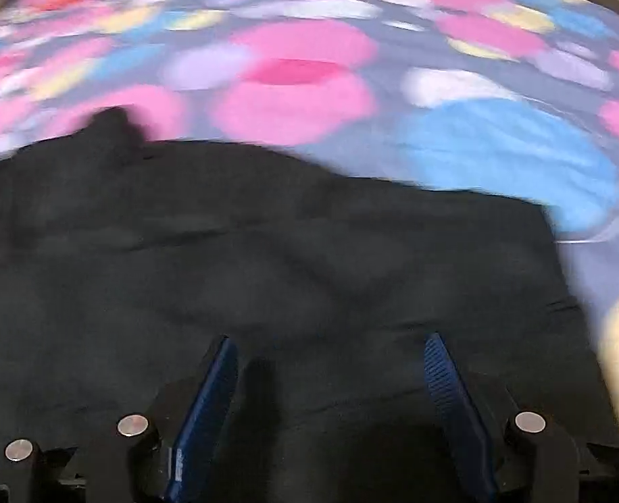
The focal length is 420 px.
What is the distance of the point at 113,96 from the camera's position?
326 mm

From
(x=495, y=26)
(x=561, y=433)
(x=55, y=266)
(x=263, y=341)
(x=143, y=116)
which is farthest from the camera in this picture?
(x=495, y=26)

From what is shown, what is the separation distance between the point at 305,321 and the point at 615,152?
0.242m

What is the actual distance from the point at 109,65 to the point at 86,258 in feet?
1.071

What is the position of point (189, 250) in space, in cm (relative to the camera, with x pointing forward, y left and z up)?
(16.5, 4.9, 0.0)

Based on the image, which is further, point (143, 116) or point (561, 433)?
point (143, 116)

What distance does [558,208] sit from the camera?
7.62 inches

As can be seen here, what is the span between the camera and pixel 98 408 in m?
0.124

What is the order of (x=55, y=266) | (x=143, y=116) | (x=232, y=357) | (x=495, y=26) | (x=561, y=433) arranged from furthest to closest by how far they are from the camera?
(x=495, y=26) → (x=143, y=116) → (x=55, y=266) → (x=232, y=357) → (x=561, y=433)

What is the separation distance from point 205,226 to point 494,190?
0.151 metres

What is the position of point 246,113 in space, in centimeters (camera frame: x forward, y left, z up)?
(27.6, 4.5, 9.6)

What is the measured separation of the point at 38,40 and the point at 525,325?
2.781 feet

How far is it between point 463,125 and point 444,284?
15.4 cm

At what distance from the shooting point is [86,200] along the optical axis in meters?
0.195

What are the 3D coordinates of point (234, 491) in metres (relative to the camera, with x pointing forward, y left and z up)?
(0.103, 0.022, -0.069)

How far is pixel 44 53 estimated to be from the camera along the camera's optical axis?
0.498m

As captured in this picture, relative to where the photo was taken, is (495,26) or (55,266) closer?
(55,266)

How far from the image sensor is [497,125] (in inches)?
9.67

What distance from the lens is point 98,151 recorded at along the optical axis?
21.6 cm

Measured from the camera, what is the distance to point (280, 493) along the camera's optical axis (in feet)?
0.336

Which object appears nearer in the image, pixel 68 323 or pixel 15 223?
pixel 68 323

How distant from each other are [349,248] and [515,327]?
0.066 m

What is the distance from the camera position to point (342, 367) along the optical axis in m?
0.126
